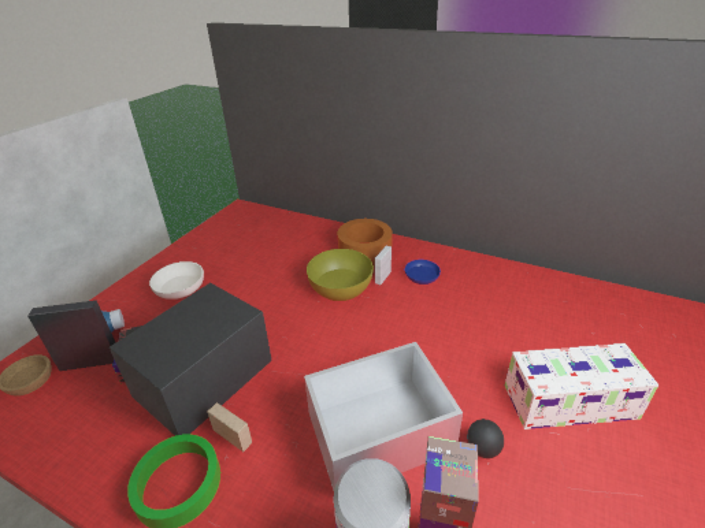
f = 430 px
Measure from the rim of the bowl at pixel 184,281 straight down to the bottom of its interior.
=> 23 mm
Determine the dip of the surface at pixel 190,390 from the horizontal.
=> 90 deg
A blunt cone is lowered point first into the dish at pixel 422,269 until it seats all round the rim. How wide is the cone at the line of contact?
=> 63 mm
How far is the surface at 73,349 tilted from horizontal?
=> 90 deg
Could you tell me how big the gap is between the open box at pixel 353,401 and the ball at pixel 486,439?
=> 12 mm
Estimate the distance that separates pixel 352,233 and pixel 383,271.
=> 138 mm
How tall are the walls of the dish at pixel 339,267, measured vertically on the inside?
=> 37 mm
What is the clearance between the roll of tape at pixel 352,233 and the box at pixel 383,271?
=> 20 mm
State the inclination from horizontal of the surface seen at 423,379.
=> 90 deg
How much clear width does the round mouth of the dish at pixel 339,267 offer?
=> 116 mm
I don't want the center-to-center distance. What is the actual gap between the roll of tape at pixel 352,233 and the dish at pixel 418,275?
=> 47 mm
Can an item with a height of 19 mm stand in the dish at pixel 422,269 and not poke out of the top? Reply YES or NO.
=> NO
